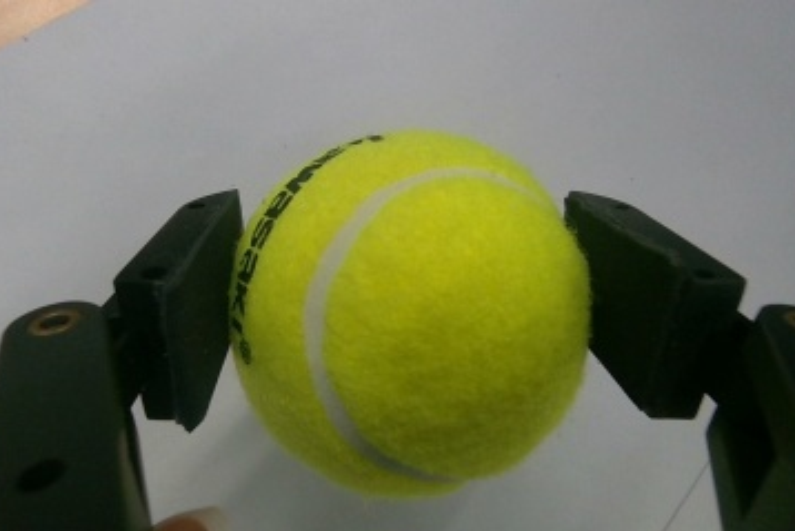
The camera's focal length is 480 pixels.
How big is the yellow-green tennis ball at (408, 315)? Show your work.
Real span ≈ 5.4 cm
Edges: (408, 132), (408, 494)
Apparent span = 494 - 132 = 362 px
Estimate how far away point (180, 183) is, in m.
0.182
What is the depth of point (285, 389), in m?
0.065
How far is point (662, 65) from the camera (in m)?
0.229
